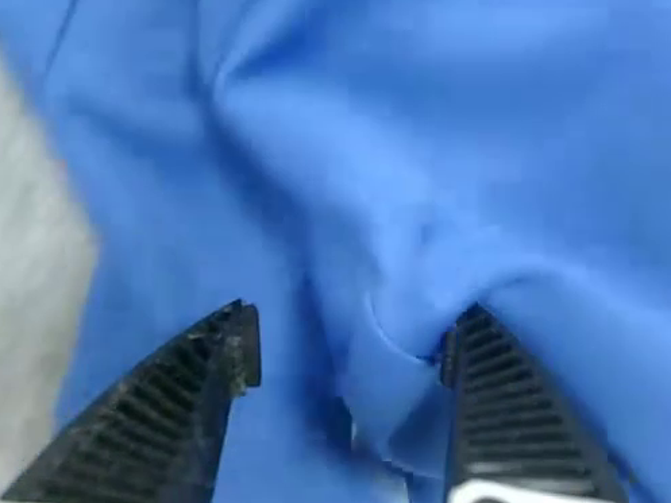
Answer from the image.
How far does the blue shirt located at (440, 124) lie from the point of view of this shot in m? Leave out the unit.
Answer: 0.136
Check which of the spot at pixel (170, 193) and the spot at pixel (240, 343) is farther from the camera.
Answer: spot at pixel (170, 193)
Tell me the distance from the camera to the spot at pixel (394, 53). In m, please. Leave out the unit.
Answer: 0.132
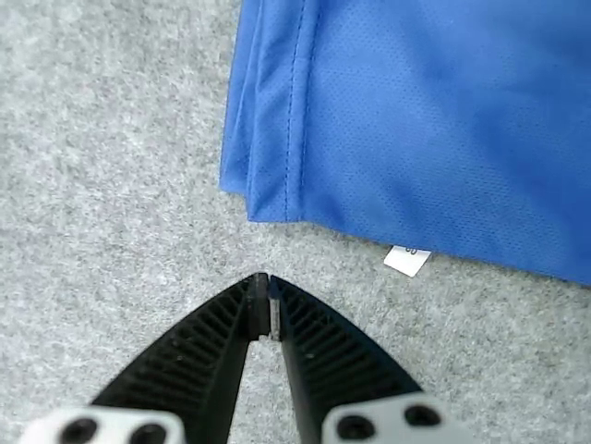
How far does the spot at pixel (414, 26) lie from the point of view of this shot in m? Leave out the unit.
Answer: 0.133
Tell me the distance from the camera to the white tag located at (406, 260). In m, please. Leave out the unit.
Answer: 0.159
